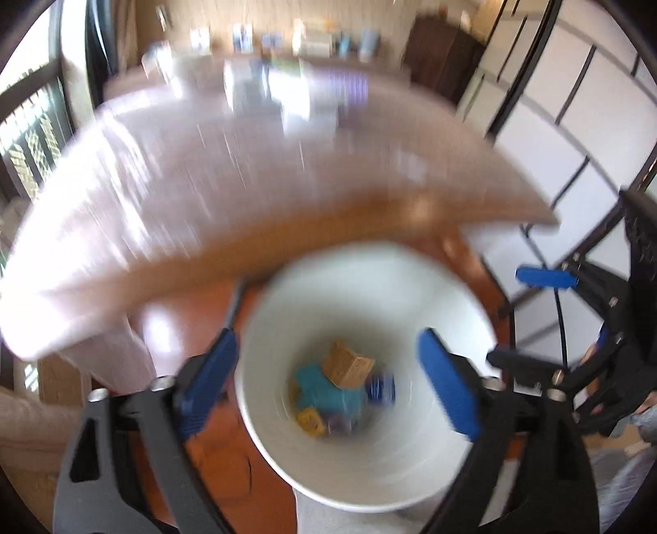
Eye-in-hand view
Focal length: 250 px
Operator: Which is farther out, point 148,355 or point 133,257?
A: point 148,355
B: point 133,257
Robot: A
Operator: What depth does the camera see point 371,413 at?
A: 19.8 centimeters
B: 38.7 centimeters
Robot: B
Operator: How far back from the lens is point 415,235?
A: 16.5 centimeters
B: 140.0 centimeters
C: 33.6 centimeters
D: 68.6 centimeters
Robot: A
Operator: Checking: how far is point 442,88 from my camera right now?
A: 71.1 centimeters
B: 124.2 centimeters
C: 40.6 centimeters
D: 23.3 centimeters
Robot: B
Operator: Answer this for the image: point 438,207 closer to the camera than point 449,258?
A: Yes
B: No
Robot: A
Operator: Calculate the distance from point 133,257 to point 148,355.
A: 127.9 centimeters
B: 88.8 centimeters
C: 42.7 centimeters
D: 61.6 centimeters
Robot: C
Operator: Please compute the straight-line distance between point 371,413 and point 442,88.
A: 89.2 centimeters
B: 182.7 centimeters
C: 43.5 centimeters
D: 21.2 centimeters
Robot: B
